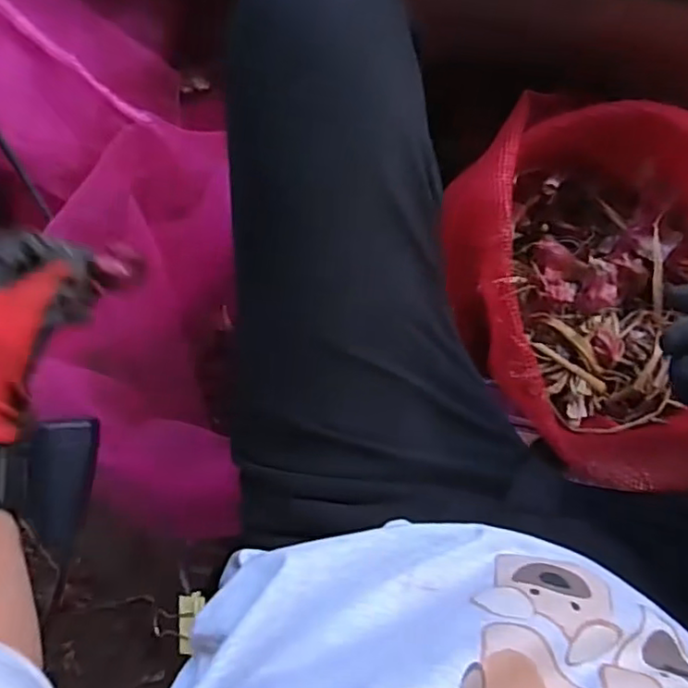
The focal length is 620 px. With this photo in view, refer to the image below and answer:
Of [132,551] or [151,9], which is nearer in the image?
[151,9]

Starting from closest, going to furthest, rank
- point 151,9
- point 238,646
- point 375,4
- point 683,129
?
point 238,646 → point 375,4 → point 683,129 → point 151,9

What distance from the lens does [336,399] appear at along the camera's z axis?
1.216 ft

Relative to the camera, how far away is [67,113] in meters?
0.730

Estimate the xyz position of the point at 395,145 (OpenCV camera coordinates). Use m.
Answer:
(0.032, -0.114, 0.351)

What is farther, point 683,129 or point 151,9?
point 151,9

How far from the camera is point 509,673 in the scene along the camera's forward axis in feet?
0.782

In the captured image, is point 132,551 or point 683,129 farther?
point 132,551

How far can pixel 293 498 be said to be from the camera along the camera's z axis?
14.91 inches

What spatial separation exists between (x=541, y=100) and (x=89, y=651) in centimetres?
90.8

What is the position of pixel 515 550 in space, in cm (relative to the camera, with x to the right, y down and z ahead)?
(9.4, 11.1, 32.3)

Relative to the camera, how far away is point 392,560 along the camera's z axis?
322 mm

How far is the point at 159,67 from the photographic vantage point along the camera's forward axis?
747 millimetres

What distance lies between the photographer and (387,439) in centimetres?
37.4

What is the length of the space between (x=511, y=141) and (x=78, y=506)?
1.360 ft

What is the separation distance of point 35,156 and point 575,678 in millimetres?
730

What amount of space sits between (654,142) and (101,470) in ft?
1.956

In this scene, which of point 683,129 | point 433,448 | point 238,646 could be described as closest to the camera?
point 238,646

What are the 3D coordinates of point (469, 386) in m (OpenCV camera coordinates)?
(0.094, 0.030, 0.439)

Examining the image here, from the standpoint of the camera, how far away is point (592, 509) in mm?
426

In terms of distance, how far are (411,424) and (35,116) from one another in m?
0.596

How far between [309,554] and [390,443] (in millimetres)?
82

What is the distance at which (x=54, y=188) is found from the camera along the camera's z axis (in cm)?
72.9
